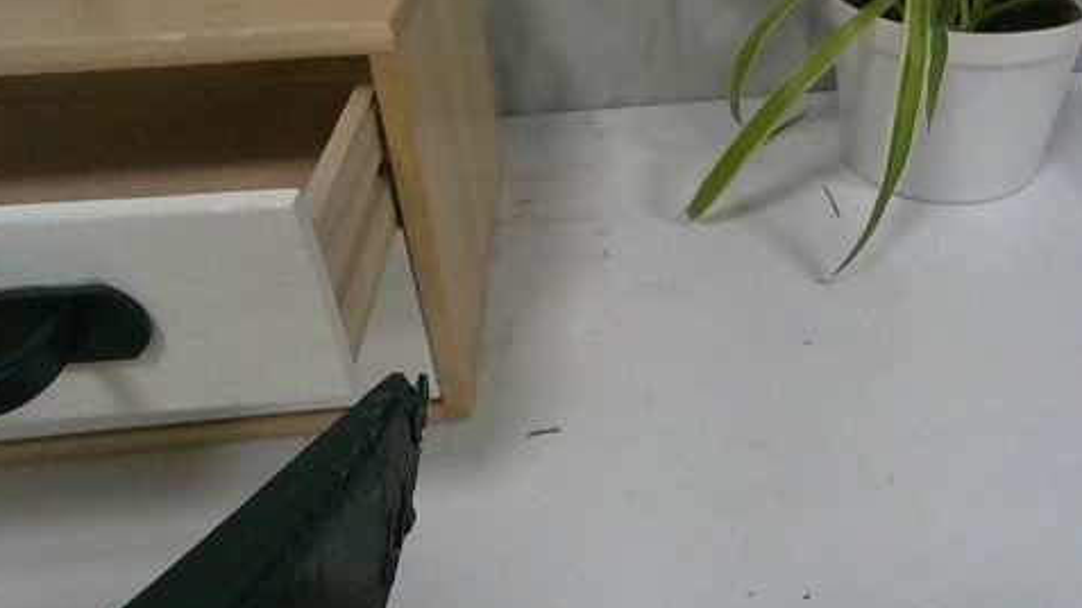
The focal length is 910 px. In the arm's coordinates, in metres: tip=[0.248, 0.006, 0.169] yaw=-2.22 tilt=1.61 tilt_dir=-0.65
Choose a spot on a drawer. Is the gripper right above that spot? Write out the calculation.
Drawer: at (175, 311)
Going straight down, the gripper lands: below the image
Gap right in the image ≈ -0.164 m
Gap up in the image ≈ 0.144 m
Image right, in the arm's axes = (cos(yaw), sin(yaw)) = (cos(-2.22), sin(-2.22)) = (-0.605, -0.797)
Image up, in the arm's axes = (-sin(yaw), cos(yaw)) = (0.797, -0.605)
Move = gap right × image right + gap up × image up = -0.164 × (-0.605, -0.797) + 0.144 × (0.797, -0.605) = (0.214, 0.044) m
Goal = tip + move = (0.248, 0.006) + (0.214, 0.044) = (0.462, 0.050) m
Length of the move = √(0.214² + 0.044²) = 0.218 m
Lined up (within 0.02 m)? 0.218 ≥ 0.02, so no
